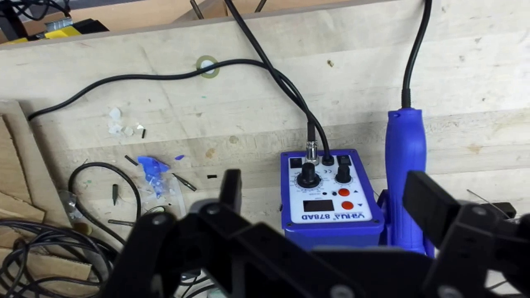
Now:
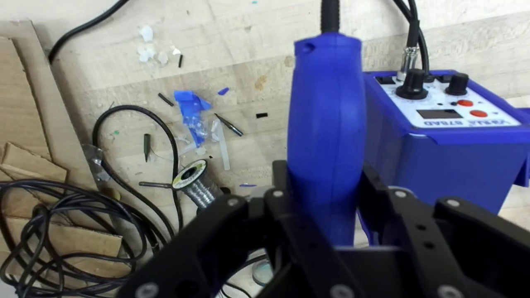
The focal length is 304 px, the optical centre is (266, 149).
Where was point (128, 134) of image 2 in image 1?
[99, 183]
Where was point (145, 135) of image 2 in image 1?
[114, 185]
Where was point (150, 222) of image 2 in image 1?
[116, 250]
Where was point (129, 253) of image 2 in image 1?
[98, 277]
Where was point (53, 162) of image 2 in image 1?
[33, 205]
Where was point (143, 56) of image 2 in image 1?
[112, 129]
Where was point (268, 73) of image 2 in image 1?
[216, 146]
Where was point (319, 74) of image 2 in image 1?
hidden
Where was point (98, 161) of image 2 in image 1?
[72, 204]
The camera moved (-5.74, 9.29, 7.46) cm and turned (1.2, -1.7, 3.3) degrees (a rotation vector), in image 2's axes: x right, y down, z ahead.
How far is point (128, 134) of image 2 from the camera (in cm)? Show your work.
In image 1: (99, 183)
Lens distortion: small
With the camera's turn undone = (99, 183) rotated by (-1.2, 1.7, -3.3) degrees = (112, 198)
Disparity in y = 198 - 134 = 64 px
Pixels from centre = 198 - 149 = 49 px
Depth = (focal length * move down - pixels from centre * move ahead) / disparity = (304 * 9.29 - 49 * 7.46) / 64 = (2824.16 - 365.54) / 64 = 2458.62 / 64 = 38.4 cm
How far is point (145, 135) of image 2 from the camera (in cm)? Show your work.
In image 1: (114, 185)
Lens distortion: small
With the camera's turn undone = (114, 185) rotated by (-1.2, 1.7, -3.3) degrees = (127, 199)
Disparity in y = 199 - 135 = 64 px
Pixels from centre = 199 - 149 = 50 px
Depth = (focal length * move down - pixels from centre * move ahead) / disparity = (304 * 9.29 - 50 * 7.46) / 64 = (2824.16 - 373) / 64 = 2451.16 / 64 = 38.3 cm
